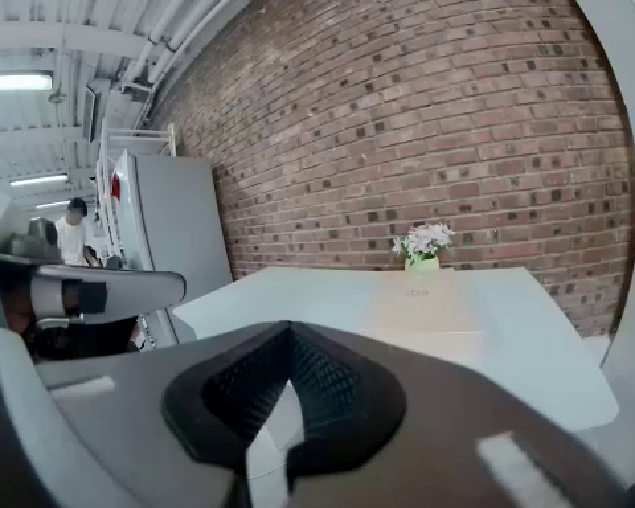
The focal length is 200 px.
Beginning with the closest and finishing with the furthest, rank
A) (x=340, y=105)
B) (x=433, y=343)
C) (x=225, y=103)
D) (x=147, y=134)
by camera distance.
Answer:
1. (x=433, y=343)
2. (x=340, y=105)
3. (x=225, y=103)
4. (x=147, y=134)

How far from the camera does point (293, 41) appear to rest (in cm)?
66.8

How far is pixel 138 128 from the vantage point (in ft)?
5.289

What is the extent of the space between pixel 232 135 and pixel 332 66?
733 mm

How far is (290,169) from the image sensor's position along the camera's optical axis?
0.917m

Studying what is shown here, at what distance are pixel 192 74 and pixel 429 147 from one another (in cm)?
188.7

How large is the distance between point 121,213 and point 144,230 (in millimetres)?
313

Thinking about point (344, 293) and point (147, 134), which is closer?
point (344, 293)

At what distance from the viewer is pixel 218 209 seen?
1.285 m

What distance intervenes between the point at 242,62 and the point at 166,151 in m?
1.104

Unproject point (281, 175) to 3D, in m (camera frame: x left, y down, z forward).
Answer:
(0.182, -0.402, 0.951)

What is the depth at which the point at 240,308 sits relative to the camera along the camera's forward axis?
0.689m

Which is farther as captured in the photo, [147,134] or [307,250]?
[147,134]

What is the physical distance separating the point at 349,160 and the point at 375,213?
0.799 feet

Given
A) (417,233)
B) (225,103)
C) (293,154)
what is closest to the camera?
(417,233)

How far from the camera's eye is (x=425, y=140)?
61.7 cm

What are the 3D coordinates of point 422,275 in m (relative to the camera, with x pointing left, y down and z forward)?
(-0.315, 0.070, 0.578)

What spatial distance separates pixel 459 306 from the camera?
1.299 feet

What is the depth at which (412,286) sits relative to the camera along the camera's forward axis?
1.729 ft

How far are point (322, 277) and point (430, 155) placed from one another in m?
0.653

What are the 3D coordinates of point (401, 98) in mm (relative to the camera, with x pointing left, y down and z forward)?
(-337, -569, 597)

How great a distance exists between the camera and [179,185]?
36.74 inches

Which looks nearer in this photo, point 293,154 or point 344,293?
point 344,293
